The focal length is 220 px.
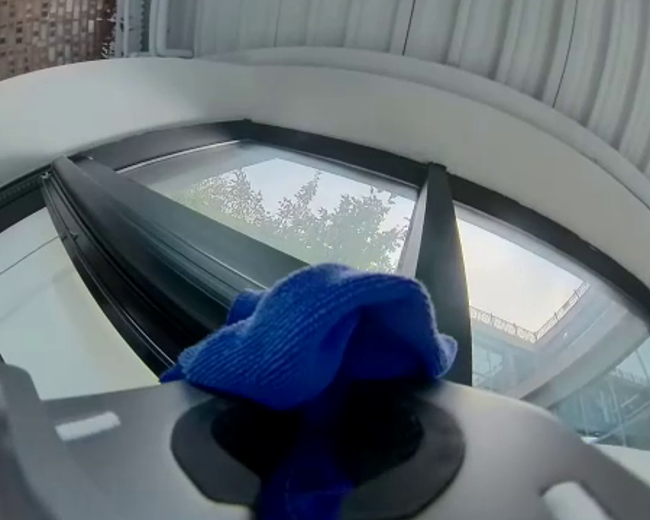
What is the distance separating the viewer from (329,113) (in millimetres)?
830

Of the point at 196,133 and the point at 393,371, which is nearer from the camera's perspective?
the point at 393,371

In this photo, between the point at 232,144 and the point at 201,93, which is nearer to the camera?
the point at 201,93

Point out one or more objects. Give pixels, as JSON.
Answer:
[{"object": "cloth", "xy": [325, 332]}]

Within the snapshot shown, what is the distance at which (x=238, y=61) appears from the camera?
0.883 metres

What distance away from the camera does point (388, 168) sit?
824mm

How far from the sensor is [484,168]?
690 millimetres

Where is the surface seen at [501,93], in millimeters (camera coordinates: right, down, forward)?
(674, -625, 557)

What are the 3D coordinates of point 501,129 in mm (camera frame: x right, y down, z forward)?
(652, -474, 592)

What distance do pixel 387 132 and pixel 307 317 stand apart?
0.924m

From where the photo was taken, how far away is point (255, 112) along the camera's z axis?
949 millimetres

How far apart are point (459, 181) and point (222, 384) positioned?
0.947 metres

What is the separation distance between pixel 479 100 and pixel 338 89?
0.565 metres

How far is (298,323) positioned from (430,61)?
1.184 m

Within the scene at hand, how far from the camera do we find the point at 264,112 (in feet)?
3.064

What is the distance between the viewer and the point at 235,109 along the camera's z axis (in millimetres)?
894

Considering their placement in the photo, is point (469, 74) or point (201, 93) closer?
point (469, 74)

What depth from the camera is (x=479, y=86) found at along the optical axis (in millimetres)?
582
